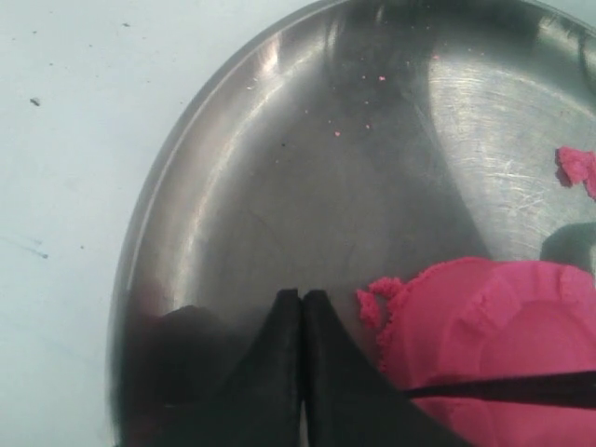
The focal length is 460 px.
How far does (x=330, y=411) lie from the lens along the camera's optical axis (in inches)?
2.64

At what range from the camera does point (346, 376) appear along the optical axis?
0.08m

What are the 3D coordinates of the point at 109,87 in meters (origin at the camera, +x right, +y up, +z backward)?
(-0.060, 0.037, -0.147)

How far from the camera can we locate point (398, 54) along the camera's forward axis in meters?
0.18

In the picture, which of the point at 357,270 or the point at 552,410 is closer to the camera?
the point at 552,410

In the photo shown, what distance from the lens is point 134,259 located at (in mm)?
125

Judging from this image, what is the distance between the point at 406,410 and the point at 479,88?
0.15m

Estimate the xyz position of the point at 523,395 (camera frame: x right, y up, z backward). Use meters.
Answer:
(0.055, -0.047, -0.113)

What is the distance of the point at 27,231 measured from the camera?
0.421 ft

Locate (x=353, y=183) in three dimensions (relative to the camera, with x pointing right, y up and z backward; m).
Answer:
(0.019, 0.006, -0.155)

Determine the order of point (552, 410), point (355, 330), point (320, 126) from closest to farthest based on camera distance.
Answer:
1. point (552, 410)
2. point (355, 330)
3. point (320, 126)

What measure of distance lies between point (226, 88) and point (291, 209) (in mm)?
46

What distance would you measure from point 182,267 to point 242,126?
50mm

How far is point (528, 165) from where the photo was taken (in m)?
0.18

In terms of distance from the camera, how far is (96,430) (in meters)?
0.12

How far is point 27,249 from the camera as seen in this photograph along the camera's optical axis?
0.417ft

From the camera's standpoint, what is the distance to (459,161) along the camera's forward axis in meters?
0.17

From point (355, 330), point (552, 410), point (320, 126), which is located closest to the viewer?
point (552, 410)

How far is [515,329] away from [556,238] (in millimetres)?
69

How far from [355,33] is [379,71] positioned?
0.02 meters

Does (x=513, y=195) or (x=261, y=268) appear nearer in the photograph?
(x=261, y=268)

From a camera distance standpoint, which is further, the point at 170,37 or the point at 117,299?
the point at 170,37

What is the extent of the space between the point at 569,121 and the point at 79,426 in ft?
0.68
